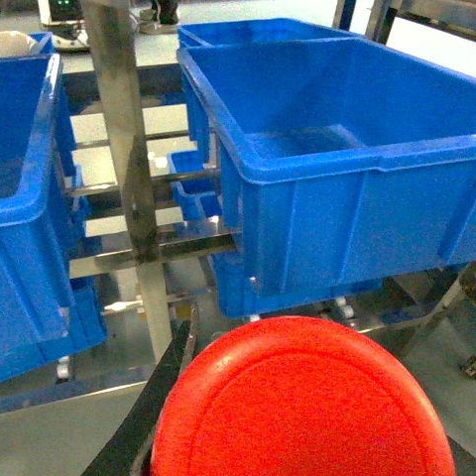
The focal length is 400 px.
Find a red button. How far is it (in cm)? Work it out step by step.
Location: (306, 403)
Edges: (168, 395), (425, 395)
Apparent size = 425 − 168 = 257 px
Real size ≈ 4.1 cm
Distance from the camera = focal length × real size ÷ apparent size = 400 × 4.1 ÷ 257 = 6.4 cm
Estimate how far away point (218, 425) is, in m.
0.06
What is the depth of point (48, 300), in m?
0.36
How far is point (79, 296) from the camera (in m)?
0.80
